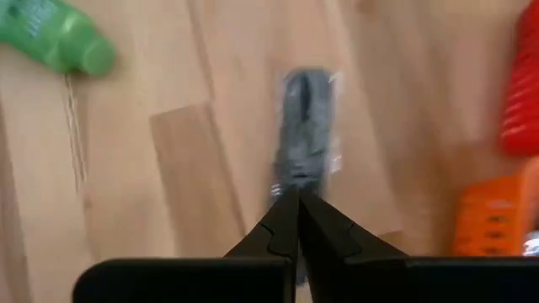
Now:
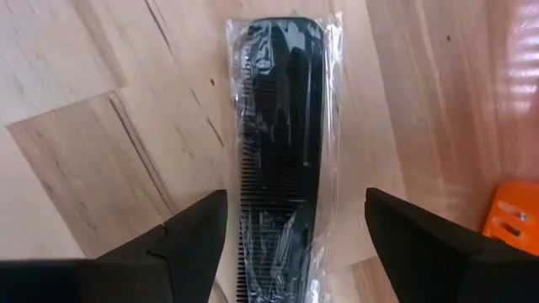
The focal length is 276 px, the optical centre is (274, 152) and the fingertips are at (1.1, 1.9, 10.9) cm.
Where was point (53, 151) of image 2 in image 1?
[170, 142]
